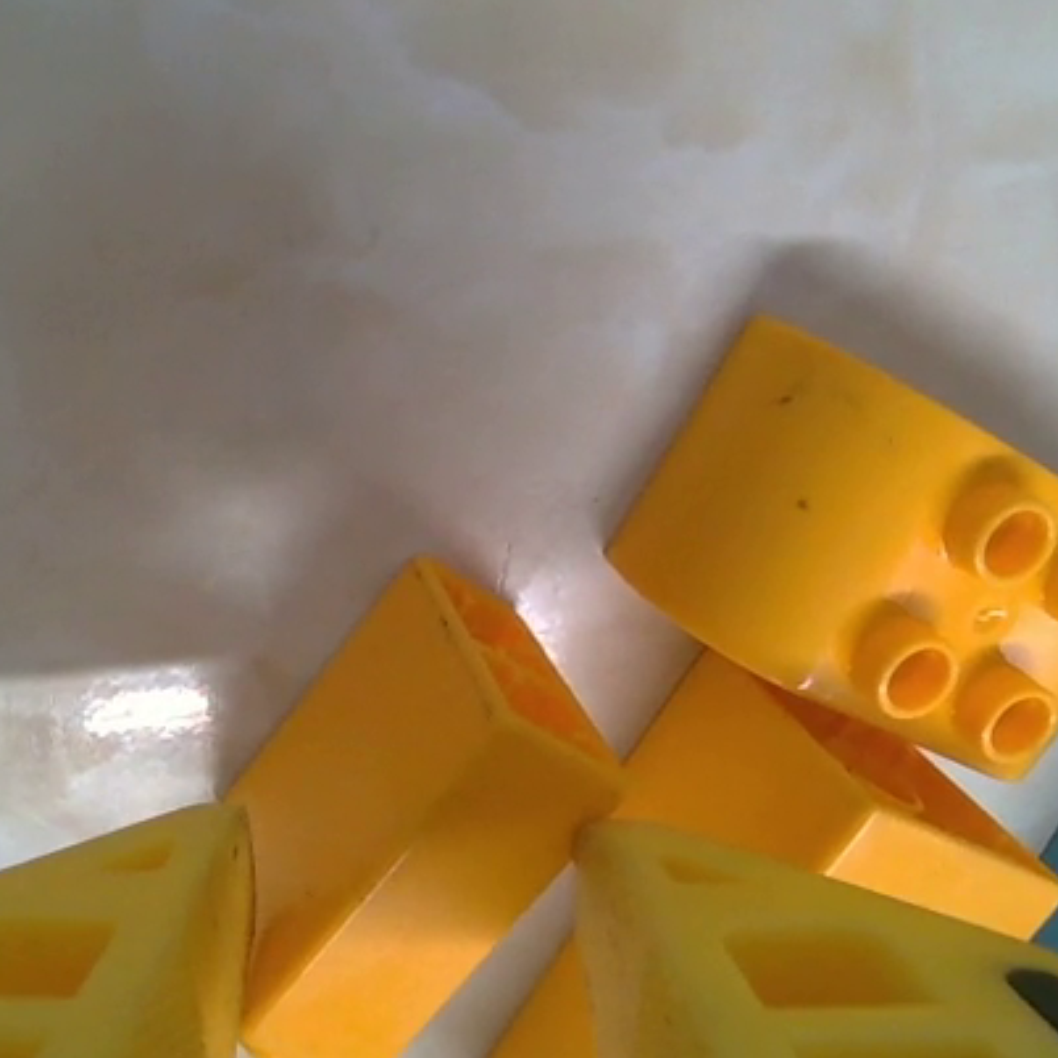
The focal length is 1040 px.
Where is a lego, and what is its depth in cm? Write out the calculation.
Position in the image: (877, 556)
Edges: (811, 695), (975, 428)
Apparent size = sqrt((975 - 811)^2 + (695 - 428)^2) = 313 px
True size: about 3.0 cm
Depth = focal length * true size / apparent size = 1040 * 3.0 / 313 = 10.0 cm
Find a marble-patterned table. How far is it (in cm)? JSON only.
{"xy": [114, 238], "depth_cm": 9.3}
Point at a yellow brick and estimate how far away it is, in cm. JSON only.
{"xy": [425, 751], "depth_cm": 9.0}
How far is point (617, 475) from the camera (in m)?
0.113
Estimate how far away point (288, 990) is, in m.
0.088
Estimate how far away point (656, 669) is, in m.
0.124
